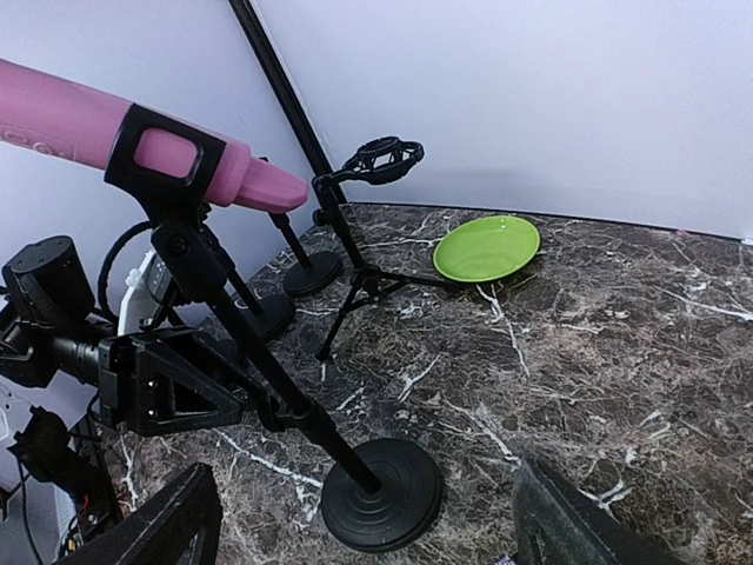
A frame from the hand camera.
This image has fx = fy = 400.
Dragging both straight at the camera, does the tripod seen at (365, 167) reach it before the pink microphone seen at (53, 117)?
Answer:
no
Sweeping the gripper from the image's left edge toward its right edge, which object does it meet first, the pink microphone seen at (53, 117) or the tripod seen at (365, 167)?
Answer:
the pink microphone
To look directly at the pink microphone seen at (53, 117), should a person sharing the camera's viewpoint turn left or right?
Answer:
left
